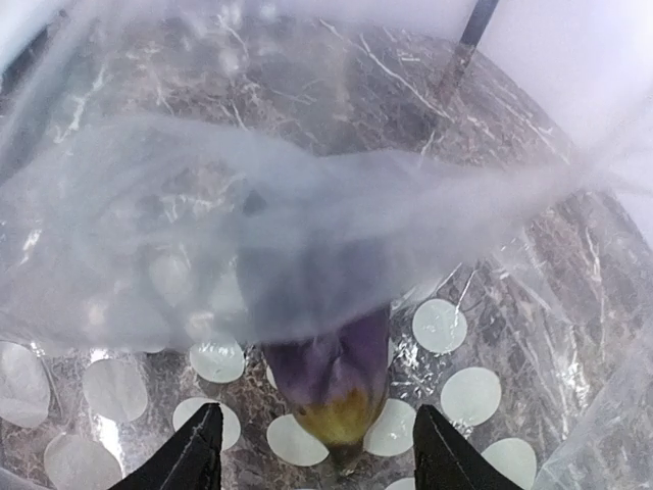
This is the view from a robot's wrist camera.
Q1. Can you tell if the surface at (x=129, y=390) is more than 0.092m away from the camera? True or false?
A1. True.

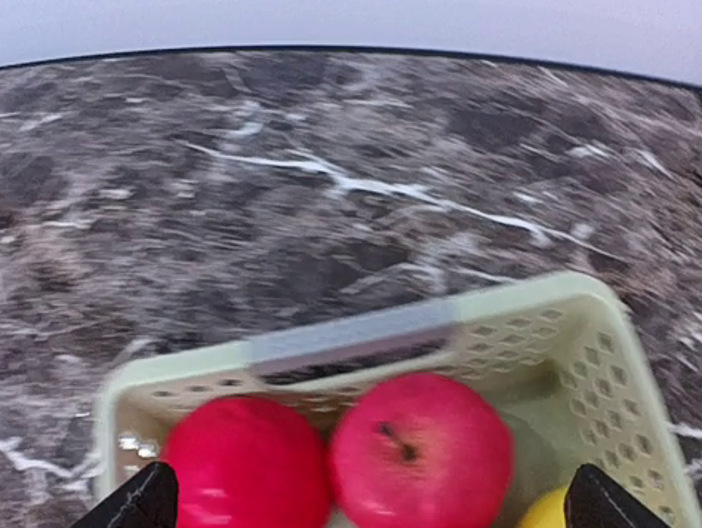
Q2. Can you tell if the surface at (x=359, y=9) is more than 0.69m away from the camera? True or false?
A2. False.

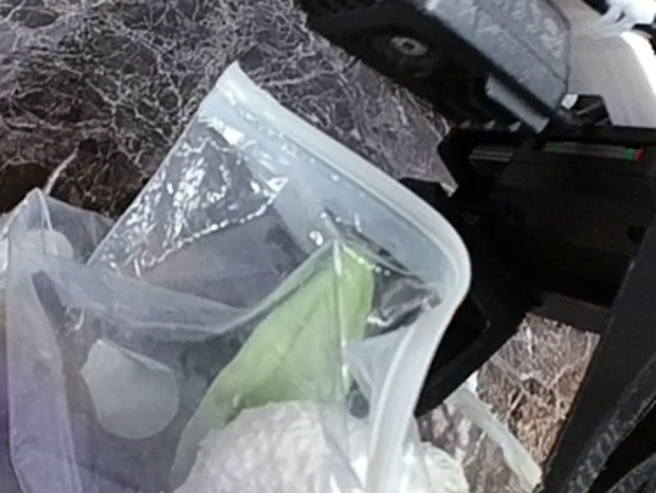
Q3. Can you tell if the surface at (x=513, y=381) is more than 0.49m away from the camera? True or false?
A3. False.

